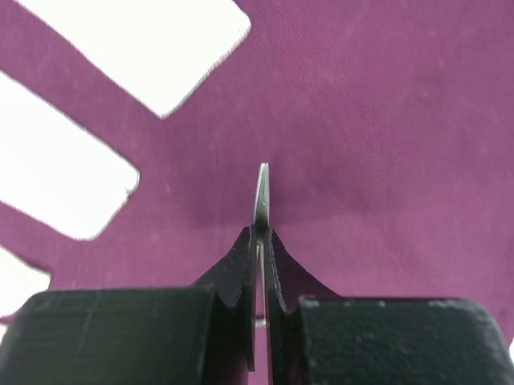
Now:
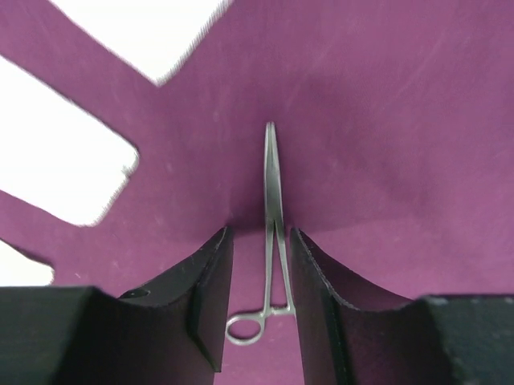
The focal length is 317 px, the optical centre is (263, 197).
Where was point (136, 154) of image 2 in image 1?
[138, 176]
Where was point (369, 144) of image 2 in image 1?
[343, 175]
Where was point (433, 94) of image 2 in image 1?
[397, 135]
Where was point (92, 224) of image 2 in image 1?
[91, 238]
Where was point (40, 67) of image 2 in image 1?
[59, 100]
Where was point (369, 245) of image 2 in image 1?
[343, 262]
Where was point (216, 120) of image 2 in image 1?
[211, 150]
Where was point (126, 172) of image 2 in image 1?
[127, 193]
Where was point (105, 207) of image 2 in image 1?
[105, 224]
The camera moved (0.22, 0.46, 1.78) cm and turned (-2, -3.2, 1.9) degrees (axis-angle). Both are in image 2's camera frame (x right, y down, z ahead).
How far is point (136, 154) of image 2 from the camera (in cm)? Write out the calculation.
Match in image 1: (138, 176)
Lens distortion: small
Without the rotation = (138, 176) rotated by (2, 3.2, -1.9) degrees = (157, 169)
Shift in x = 157 - 136 = 21 px
Pixels from centre = 157 - 263 = -106 px
Depth = (focal length · move right - pixels from centre · move ahead) / shift = (317 · 0.22 - (-106) · 1.78) / 21 = (69.74 - (-188.68)) / 21 = 258.42 / 21 = 12.3 cm
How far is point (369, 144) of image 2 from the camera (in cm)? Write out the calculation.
Match in image 1: (343, 175)
Lens distortion: small
Without the rotation = (343, 175) rotated by (2, 3.2, -1.9) degrees = (361, 160)
Shift in y = 160 - 144 = 16 px
Pixels from centre = 160 - 197 = -37 px
Depth = (focal length · move down - pixels from centre · move ahead) / shift = (317 · 0.46 - (-37) · 1.78) / 16 = (145.82 - (-65.86)) / 16 = 211.68 / 16 = 13.2 cm
